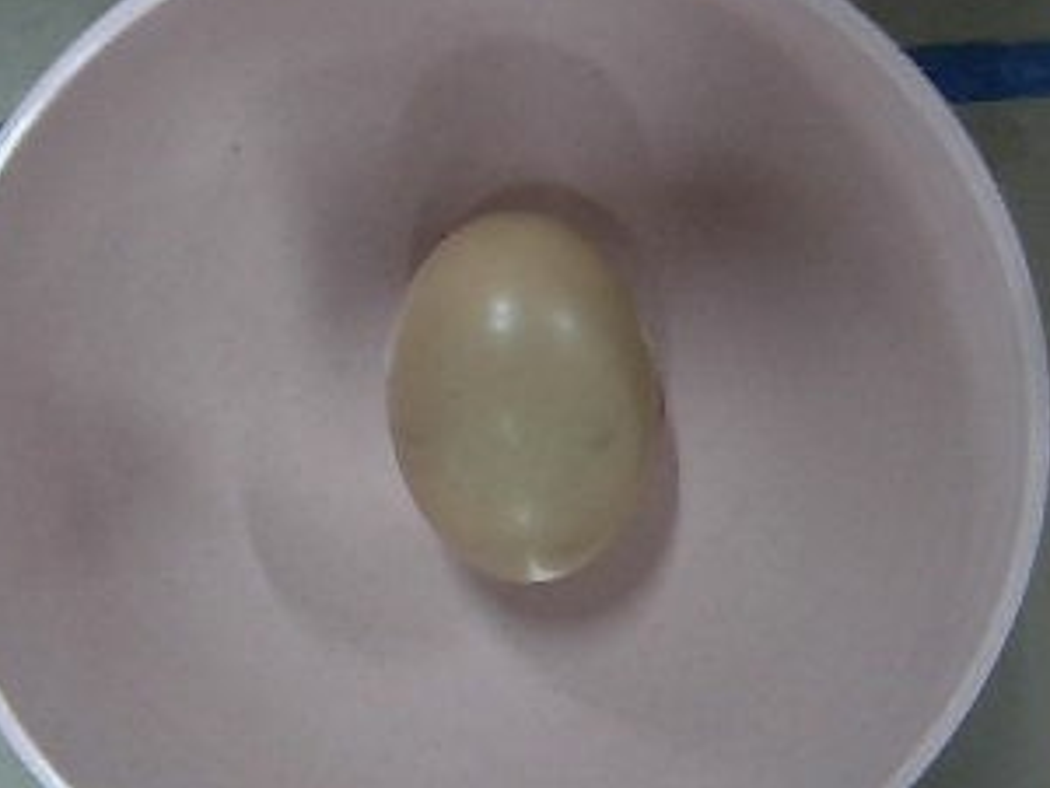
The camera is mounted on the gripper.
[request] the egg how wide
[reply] 1.6in
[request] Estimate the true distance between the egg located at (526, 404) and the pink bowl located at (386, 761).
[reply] 2.5in
